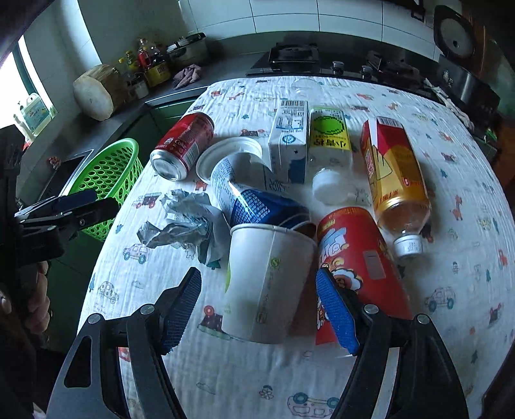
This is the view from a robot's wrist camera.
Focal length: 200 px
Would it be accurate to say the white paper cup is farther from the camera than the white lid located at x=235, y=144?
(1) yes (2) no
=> 2
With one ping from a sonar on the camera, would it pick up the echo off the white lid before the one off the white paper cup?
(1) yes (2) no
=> 2
